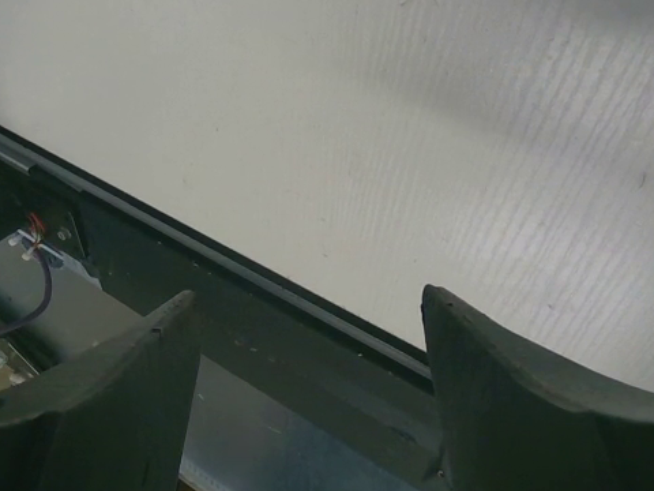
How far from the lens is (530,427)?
7.8 centimetres

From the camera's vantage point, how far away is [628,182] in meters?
0.214

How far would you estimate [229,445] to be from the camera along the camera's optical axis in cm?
62.4

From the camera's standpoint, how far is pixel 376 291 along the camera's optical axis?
0.335 meters

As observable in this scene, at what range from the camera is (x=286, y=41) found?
0.848 feet

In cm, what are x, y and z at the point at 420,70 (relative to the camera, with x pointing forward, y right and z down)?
(23.2, 4.0, -7.7)

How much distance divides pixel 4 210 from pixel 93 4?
0.904ft

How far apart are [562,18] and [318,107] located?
0.121 m

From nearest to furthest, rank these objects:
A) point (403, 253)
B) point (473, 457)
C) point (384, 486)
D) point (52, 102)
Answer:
point (473, 457), point (403, 253), point (52, 102), point (384, 486)

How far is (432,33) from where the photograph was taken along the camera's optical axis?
21.9 centimetres

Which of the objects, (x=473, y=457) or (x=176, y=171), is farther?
(x=176, y=171)

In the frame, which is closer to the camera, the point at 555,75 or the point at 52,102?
the point at 555,75

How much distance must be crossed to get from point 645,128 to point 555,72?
0.039m

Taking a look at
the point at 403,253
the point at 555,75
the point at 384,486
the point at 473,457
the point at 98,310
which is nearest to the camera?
the point at 473,457

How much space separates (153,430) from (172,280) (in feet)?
1.209

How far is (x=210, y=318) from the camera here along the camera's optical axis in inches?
18.17

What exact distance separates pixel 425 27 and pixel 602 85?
7.2 cm

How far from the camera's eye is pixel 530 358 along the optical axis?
9.4cm

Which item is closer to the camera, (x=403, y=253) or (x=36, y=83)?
(x=403, y=253)

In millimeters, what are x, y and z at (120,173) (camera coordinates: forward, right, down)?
(409, -161, -56)

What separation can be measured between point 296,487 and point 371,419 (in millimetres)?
224

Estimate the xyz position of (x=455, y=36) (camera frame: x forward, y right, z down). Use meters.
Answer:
(0.215, 0.052, -0.085)

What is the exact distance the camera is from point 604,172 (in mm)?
217
